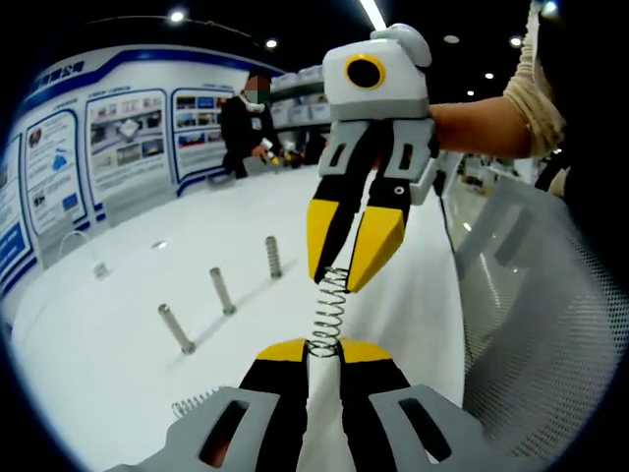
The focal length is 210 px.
farther of the point at (339, 408) and the point at (297, 113): the point at (297, 113)
nearest pick (the point at (364, 111), the point at (333, 131)): the point at (364, 111)
the point at (432, 150) depth (from camera): 4.6 inches
depth margin the point at (464, 265) over the point at (371, 100): 6.4 inches
